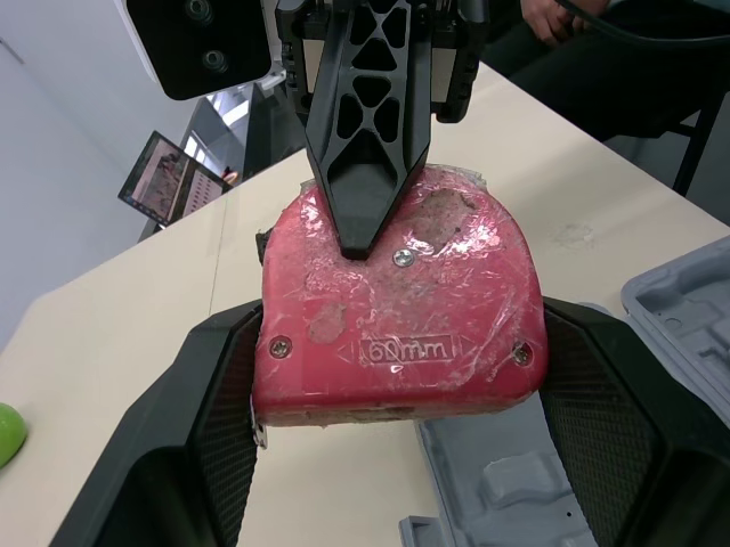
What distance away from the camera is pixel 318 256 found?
0.09 m

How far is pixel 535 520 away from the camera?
0.639ft

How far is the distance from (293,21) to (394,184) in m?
0.07

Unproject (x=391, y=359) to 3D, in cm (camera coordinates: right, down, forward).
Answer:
(0.5, 1.5, 7.9)

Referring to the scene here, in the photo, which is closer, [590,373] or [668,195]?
[590,373]

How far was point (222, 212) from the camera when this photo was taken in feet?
2.07

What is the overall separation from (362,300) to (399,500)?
0.19 m

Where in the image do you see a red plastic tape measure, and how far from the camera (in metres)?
[399, 275], 0.087 metres

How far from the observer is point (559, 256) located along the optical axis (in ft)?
0.99

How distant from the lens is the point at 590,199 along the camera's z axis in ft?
1.07

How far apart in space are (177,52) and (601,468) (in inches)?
6.55

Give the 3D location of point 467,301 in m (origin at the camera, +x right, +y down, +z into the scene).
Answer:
(0.019, 0.005, 0.084)

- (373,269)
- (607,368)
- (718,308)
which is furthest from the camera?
(718,308)

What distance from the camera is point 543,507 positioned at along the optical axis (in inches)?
7.72

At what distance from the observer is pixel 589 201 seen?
326mm

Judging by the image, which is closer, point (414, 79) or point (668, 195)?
point (414, 79)

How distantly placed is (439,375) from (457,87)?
9.6 centimetres

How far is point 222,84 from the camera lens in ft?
0.54
